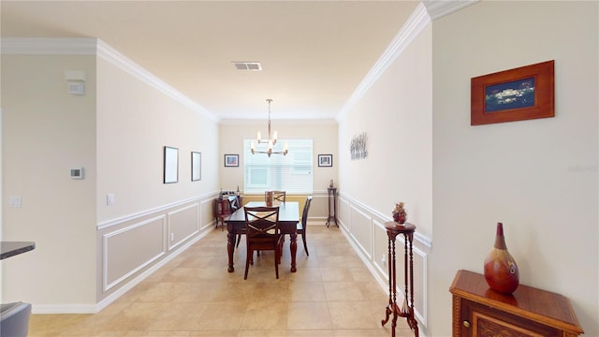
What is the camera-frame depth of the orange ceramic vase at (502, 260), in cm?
131.4
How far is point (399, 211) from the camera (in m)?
2.01
